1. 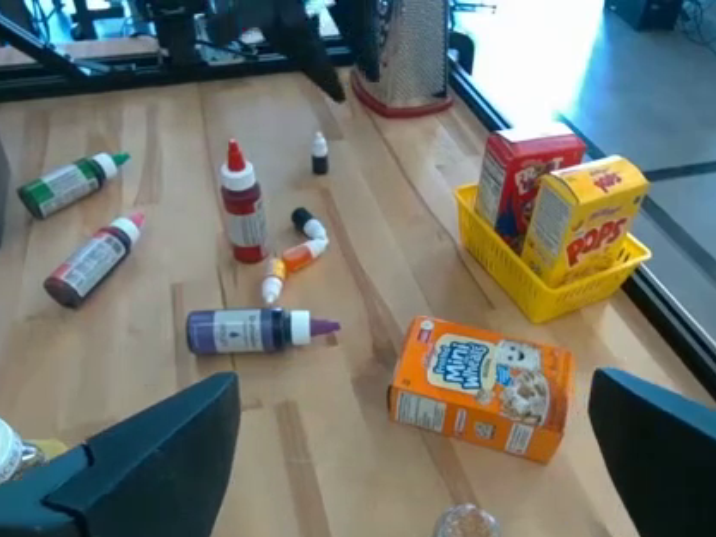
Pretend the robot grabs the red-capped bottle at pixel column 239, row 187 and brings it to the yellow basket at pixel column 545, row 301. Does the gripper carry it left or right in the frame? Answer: right
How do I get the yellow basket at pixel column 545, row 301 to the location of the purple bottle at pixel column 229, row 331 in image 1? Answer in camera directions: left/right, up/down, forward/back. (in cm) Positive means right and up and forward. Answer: -25.4, -2.4, -2.6
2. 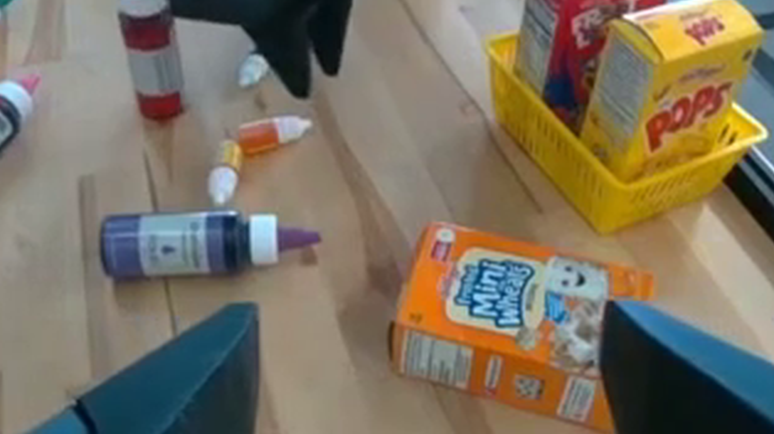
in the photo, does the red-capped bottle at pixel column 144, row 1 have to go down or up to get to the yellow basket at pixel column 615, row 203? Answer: down
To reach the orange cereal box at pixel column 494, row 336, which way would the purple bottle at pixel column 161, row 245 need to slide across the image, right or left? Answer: right
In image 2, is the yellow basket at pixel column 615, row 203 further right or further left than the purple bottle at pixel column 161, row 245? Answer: right
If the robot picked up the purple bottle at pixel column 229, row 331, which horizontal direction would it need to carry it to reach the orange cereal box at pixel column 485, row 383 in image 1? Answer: right
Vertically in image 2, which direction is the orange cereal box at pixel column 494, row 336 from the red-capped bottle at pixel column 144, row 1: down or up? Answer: down
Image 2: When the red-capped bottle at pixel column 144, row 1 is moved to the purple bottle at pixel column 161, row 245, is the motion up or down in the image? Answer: down
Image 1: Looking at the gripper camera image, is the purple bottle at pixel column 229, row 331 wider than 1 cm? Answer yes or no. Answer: Yes.
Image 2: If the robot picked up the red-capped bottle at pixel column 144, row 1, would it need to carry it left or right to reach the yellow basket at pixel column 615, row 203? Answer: right
